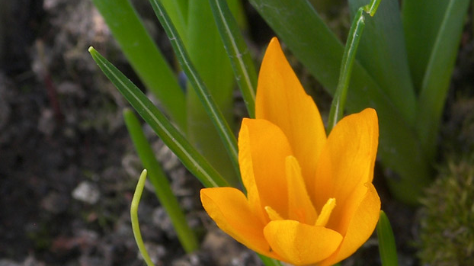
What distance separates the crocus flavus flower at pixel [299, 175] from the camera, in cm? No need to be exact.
I'd estimate 16 cm.
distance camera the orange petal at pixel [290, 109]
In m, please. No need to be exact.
Estimated at 0.17 m.
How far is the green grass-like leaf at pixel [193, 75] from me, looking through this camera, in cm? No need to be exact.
17 cm, roughly.
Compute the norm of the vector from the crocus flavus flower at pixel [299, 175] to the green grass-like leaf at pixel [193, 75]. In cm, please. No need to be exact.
Looks like 3 cm.
